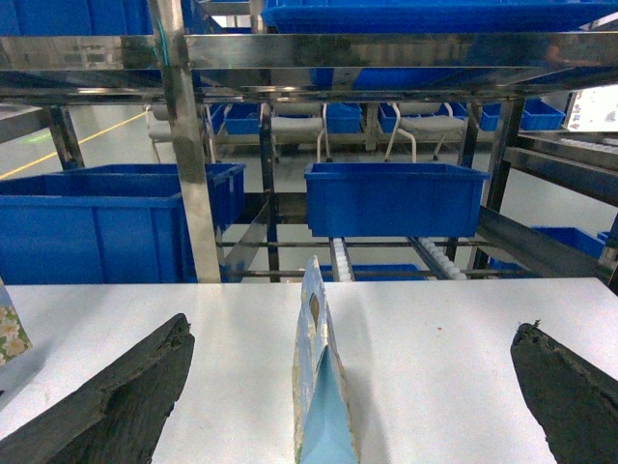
> Give me the depth of the point at (196,296). Tell me briefly.
Somewhere near 22.8 inches.
> When you look at this picture and think about how far things are from the camera, which would you say is nearer, the point at (518,155) or the point at (538,236)? Tell me briefly.
The nearer one is the point at (538,236).
> In terms of distance to the camera, which is greater: the point at (364,429) or the point at (372,302)? Tell me briefly.
The farther one is the point at (372,302).
> I'd like the distance from the camera to the point at (238,409). Tell me briefly.
Its depth is about 16.0 inches.
> Would you say the point at (583,312) sits under 8.9 inches away from the camera? Answer yes or no.
No.
> How far apart, point to point, are the point at (518,155) and the point at (538,236)? Tell me briefly.
Best guess: 14.2 inches.
